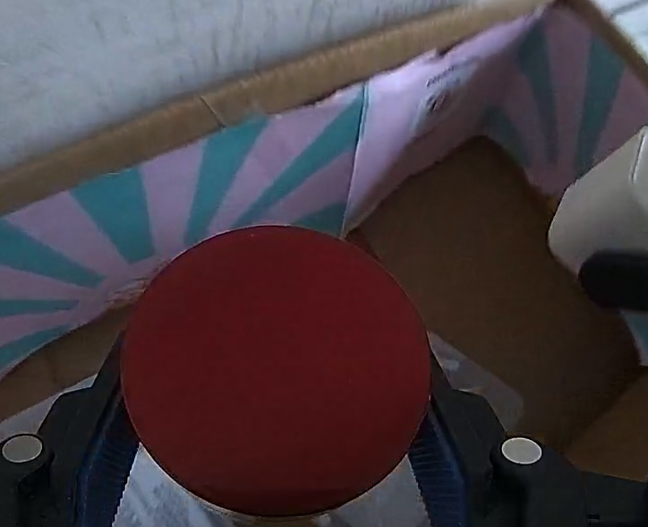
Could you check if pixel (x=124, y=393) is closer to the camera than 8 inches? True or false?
true
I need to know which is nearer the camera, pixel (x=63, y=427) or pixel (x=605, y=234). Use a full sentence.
Comparing how far pixel (x=63, y=427) and pixel (x=605, y=234) are from the camera, the nearer is pixel (x=63, y=427).
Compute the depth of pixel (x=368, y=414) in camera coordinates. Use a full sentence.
Pixel (x=368, y=414) appears at a camera distance of 3.2 inches.
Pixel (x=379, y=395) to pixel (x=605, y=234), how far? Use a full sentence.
The estimated distance from pixel (x=605, y=234) to pixel (x=379, y=395) is 4.2 inches.
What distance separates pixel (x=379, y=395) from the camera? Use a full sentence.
Measured from the camera, pixel (x=379, y=395) is 3.3 inches away.
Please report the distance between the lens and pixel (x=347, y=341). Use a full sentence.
The range from the camera to pixel (x=347, y=341) is 3.5 inches.
